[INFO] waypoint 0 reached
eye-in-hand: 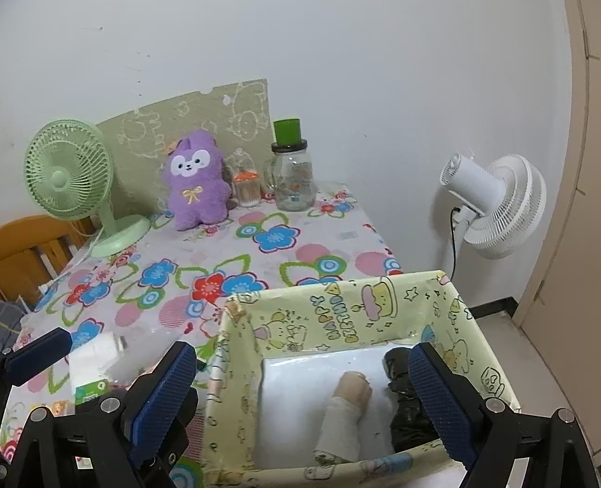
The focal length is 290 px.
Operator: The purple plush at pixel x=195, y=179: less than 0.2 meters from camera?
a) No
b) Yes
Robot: a
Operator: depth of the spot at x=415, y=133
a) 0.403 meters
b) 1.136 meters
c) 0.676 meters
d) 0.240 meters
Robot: c
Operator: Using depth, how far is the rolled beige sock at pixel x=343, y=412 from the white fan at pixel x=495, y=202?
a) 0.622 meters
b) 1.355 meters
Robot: a
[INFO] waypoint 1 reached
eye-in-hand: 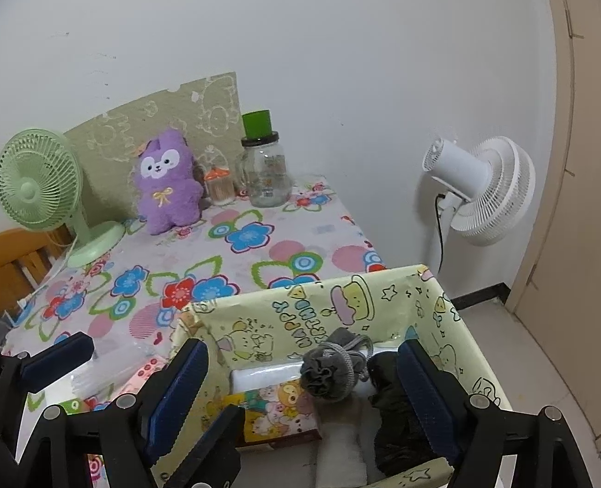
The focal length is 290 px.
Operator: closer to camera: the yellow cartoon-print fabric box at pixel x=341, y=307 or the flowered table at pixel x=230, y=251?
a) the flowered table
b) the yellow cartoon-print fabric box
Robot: b
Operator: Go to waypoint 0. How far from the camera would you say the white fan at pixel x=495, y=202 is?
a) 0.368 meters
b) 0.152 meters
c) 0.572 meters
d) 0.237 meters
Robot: c
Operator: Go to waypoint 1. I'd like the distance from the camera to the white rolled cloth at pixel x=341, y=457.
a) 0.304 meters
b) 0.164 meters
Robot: b
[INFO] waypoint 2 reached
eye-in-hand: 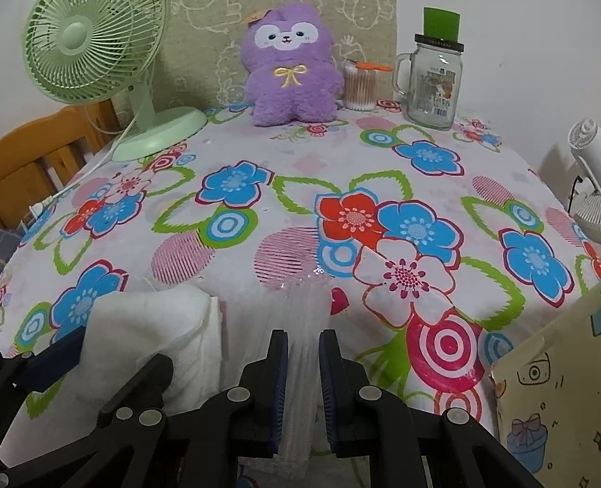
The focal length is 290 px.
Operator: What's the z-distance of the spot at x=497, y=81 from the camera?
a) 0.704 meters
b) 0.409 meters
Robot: b
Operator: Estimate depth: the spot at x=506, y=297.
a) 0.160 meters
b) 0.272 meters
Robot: a
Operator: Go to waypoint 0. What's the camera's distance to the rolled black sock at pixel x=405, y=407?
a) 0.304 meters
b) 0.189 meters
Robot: b
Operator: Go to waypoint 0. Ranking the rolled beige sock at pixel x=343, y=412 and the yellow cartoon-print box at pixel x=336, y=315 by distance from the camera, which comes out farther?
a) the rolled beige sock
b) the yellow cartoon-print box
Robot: b
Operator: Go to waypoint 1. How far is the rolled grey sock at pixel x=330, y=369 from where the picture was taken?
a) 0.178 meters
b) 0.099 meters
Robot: a
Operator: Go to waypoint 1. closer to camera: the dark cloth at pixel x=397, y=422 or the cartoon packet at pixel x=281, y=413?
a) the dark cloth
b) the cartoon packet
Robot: a
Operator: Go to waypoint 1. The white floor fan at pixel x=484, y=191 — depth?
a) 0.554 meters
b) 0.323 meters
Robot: a
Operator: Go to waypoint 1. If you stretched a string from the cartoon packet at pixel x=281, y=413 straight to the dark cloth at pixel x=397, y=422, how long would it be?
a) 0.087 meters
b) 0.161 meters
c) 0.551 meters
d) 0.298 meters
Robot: a
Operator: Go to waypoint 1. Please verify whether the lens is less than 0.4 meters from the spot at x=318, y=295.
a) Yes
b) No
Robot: a
